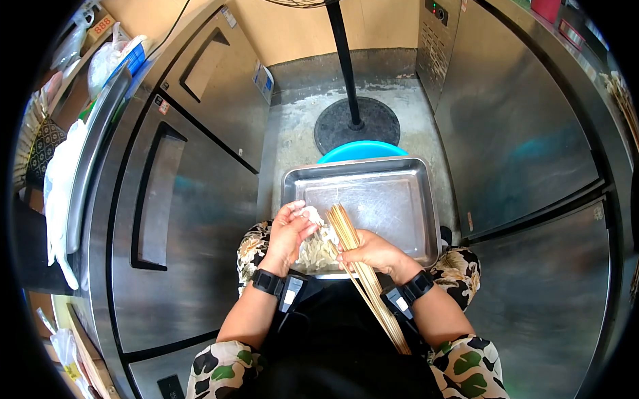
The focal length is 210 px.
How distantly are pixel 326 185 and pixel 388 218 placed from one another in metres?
0.189

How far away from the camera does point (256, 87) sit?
788 mm

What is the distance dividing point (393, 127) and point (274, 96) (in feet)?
2.349

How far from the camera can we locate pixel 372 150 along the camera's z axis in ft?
1.830

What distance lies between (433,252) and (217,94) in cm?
75.4

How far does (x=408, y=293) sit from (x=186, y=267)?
0.480 m

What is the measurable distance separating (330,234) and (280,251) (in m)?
0.104

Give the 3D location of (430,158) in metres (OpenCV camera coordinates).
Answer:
(0.529, -0.198, 0.884)

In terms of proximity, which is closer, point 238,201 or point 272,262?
point 272,262

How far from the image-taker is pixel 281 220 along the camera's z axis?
40.0 cm

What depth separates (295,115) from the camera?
3.659 feet

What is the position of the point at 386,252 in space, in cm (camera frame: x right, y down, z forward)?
(11.2, 8.9, 33.1)

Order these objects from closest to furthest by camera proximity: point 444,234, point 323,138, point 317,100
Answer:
1. point 444,234
2. point 323,138
3. point 317,100

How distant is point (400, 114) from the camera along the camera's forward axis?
100.7 centimetres

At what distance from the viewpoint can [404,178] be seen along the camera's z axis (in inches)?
20.73

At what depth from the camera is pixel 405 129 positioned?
973 mm

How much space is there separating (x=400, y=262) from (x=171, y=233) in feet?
1.549

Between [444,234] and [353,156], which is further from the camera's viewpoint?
[444,234]

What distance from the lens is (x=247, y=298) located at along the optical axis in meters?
0.315

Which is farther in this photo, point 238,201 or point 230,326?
point 238,201

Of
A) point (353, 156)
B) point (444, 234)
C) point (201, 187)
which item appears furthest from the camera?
point (444, 234)

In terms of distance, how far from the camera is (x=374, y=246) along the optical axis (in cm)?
34.4

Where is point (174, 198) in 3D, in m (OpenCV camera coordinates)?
(-0.335, -0.005, 0.397)
